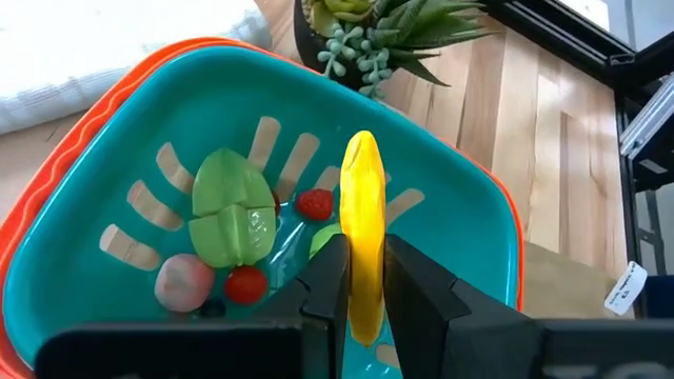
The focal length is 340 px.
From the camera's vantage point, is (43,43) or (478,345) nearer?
(478,345)

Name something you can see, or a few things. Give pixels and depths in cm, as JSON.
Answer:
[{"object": "basket", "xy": [479, 227], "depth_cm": 21.0}]

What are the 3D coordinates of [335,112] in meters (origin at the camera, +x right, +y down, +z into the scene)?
(-0.002, -0.044, 0.187)

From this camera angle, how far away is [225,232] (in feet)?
0.63

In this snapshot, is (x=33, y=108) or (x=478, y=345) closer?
(x=478, y=345)

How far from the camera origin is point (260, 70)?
17.3cm

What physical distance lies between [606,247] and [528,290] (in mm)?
128

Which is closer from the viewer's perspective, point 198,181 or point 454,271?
point 198,181

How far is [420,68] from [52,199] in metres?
0.23

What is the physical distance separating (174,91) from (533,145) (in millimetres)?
355

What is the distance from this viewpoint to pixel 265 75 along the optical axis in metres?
0.17

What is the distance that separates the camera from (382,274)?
0.327 feet

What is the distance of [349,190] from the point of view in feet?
0.36

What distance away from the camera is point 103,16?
0.23 m

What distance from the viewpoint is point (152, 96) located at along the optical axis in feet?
0.52

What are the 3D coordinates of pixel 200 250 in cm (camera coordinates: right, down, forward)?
(-7.9, 3.3, 19.3)

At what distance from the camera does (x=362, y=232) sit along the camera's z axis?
0.10 metres

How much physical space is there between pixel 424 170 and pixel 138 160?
156mm
